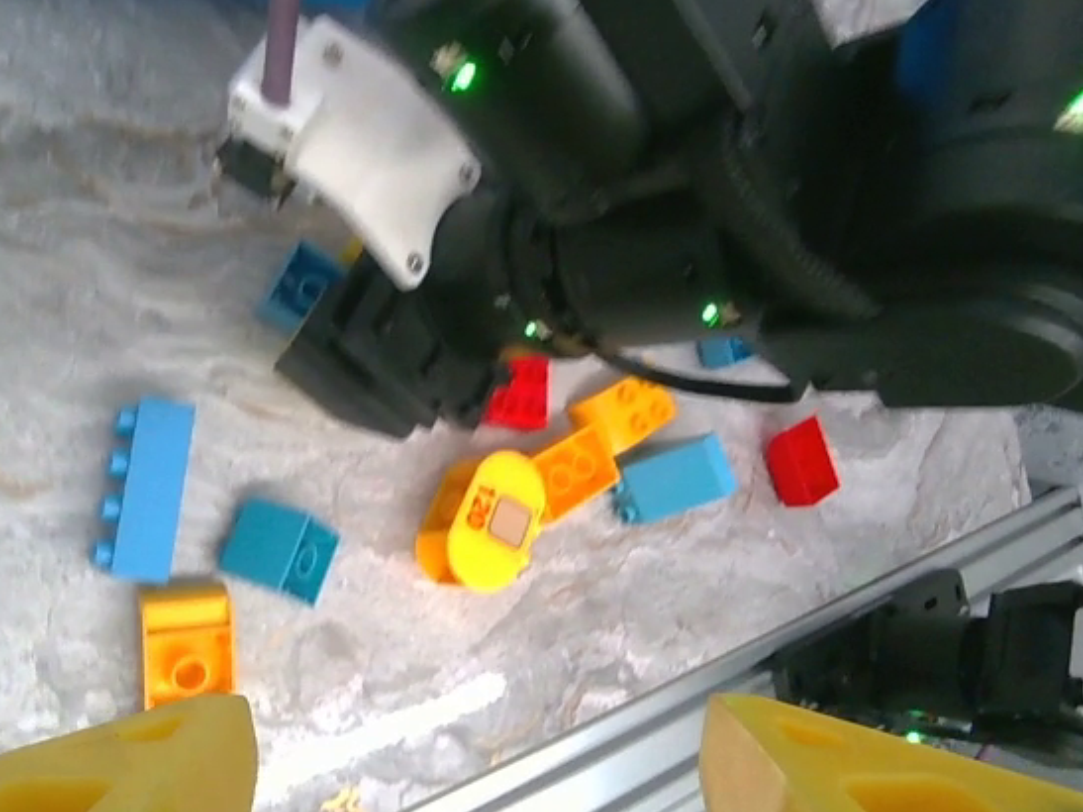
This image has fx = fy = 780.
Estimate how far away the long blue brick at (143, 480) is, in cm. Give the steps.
Actual size ≈ 6.3 cm
Endpoints: (128, 578), (157, 398)
Size in the image = sqrt((157 - 128)^2 + (578 - 398)^2) = 182 px
Depth = focal length * actual size / size in the image = 780 * 6.3 / 182 = 27.0 cm
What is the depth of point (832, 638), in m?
0.47
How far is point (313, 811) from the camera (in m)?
0.32
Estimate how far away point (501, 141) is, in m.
0.17
